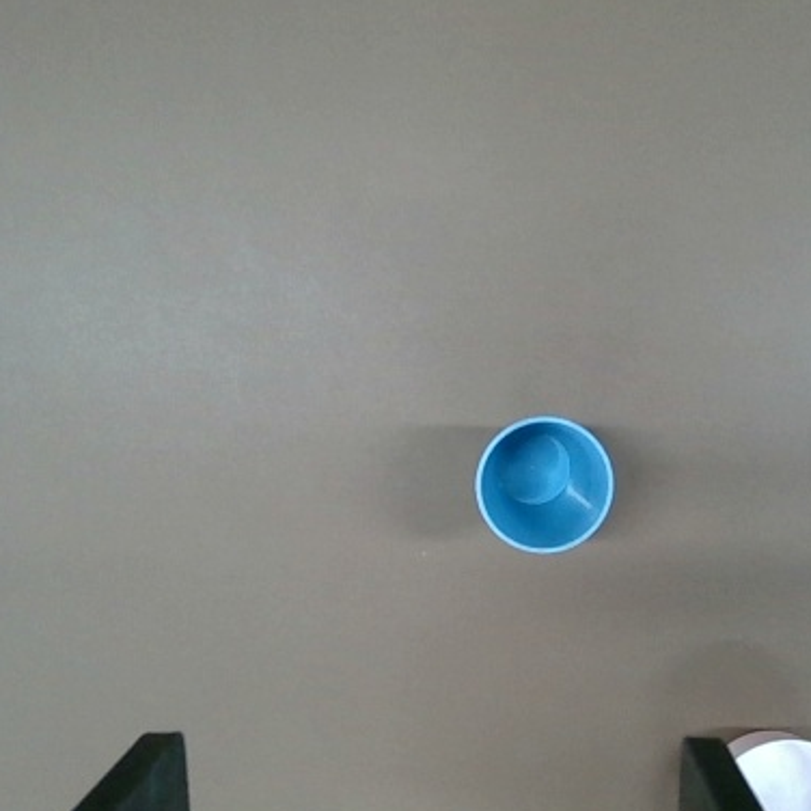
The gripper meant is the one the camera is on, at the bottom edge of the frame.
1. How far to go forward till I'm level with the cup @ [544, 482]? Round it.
0.44 metres
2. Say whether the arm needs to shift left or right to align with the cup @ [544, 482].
right
